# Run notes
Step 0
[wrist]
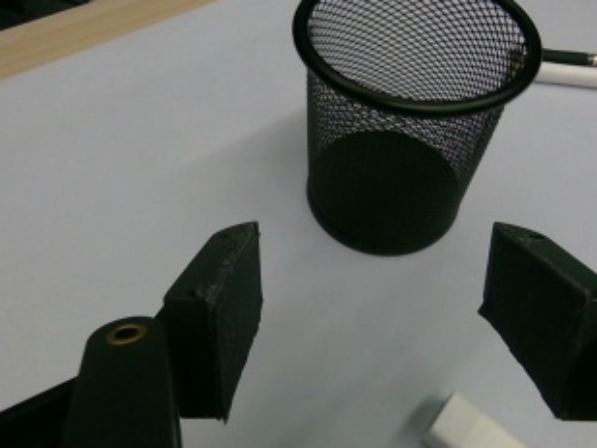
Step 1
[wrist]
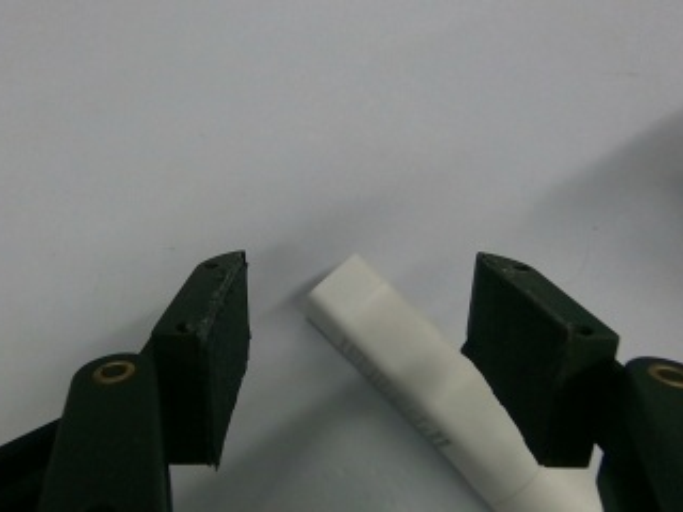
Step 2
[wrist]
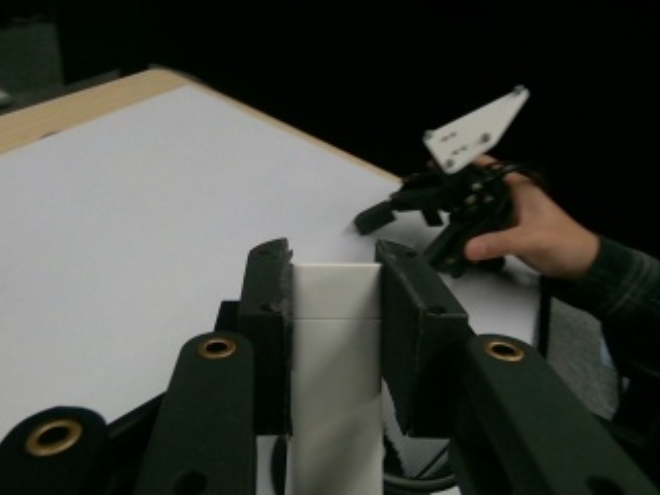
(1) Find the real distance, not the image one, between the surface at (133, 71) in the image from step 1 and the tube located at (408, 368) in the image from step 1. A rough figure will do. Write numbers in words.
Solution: six inches
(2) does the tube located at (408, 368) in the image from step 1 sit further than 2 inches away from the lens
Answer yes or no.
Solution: yes
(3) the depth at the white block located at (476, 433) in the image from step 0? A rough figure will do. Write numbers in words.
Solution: six inches
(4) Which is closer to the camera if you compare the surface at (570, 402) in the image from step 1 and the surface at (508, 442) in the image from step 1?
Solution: the surface at (570, 402) in the image from step 1
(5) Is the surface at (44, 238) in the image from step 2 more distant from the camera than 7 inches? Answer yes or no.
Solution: yes
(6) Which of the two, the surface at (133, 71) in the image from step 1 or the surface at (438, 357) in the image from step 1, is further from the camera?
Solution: the surface at (133, 71) in the image from step 1
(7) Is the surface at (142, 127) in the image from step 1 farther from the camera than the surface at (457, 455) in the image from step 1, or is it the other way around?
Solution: the surface at (142, 127) in the image from step 1
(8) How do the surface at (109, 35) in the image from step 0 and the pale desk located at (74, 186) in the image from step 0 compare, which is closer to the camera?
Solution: the pale desk located at (74, 186) in the image from step 0
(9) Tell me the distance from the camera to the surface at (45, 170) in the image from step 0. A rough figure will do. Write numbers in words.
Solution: ten inches
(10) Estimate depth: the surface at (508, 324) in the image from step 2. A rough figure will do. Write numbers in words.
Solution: sixteen inches
